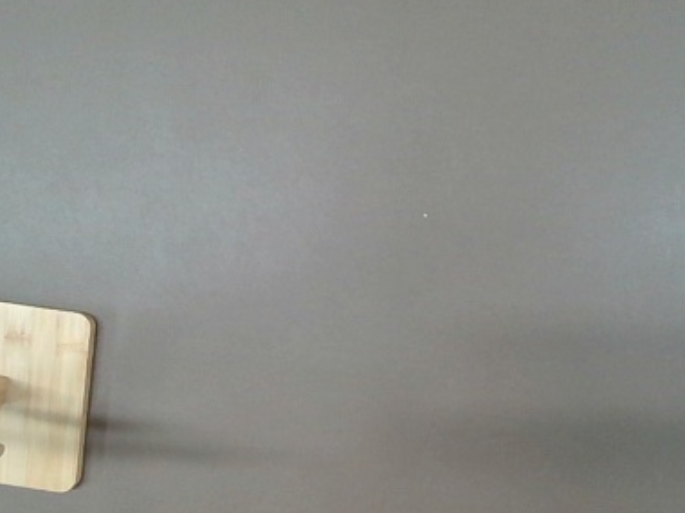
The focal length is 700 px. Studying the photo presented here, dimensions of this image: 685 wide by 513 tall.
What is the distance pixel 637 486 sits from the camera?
587mm

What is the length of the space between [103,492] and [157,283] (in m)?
0.194

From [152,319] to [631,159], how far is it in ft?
1.414

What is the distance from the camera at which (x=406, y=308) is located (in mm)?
599

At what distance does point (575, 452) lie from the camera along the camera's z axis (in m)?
0.590

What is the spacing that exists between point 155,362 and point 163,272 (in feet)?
0.259

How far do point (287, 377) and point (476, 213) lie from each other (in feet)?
0.704

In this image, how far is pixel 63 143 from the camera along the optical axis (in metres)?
0.612

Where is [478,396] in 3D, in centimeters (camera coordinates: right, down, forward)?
(11.8, 12.2, 59.5)

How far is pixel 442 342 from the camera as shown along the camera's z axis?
1.958 feet

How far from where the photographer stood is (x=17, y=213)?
613 mm

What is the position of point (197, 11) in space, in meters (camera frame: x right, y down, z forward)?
(-0.121, -0.203, 0.610)

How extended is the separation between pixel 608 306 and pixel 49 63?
51.8cm

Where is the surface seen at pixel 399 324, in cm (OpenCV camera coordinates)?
(4.9, 6.0, 59.9)

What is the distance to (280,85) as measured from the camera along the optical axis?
1.989 ft

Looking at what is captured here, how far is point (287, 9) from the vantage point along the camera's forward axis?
60.7 centimetres

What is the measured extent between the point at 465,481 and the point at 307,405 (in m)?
0.154

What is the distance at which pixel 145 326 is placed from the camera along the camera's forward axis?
607mm
